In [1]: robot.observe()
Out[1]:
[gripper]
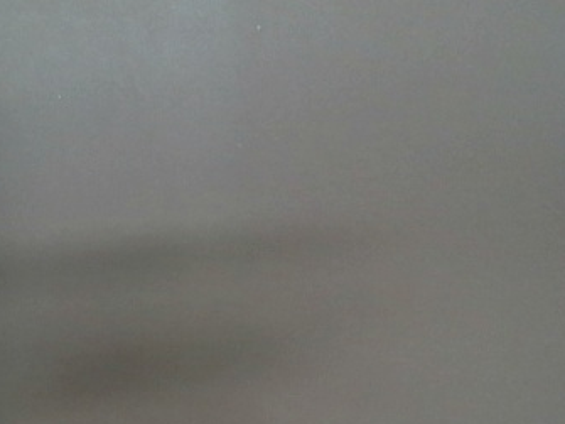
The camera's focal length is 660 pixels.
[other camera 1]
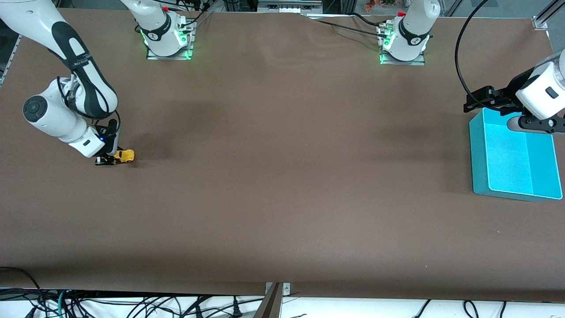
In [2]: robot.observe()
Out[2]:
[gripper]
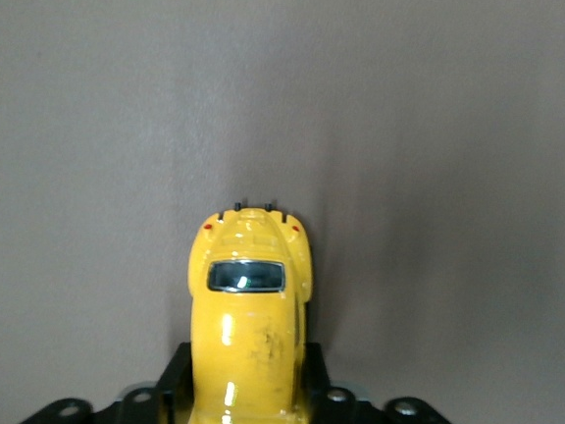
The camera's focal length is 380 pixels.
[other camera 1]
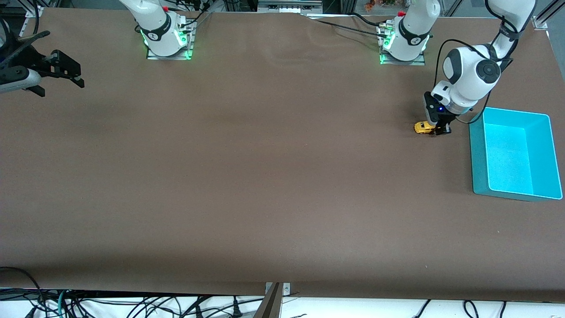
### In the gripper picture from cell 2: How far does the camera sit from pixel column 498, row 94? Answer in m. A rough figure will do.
0.14 meters

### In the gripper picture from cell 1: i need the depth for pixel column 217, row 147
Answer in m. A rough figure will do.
0.54 meters

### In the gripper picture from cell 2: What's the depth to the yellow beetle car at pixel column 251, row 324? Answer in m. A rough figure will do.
0.13 meters

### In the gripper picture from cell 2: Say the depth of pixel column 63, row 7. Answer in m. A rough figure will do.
0.14 meters

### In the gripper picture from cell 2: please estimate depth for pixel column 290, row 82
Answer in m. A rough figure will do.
0.14 meters

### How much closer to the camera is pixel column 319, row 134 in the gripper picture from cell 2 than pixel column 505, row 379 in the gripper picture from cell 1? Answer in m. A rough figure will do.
0.49 meters

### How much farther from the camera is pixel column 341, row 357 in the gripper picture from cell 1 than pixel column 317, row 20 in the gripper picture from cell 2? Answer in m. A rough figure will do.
0.46 meters

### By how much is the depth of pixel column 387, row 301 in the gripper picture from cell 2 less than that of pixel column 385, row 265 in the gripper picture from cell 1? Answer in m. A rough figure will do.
0.44 meters

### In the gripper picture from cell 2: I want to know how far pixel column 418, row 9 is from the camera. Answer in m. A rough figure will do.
0.14 meters

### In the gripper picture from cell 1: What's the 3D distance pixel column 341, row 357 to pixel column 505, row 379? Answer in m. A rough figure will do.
0.16 meters

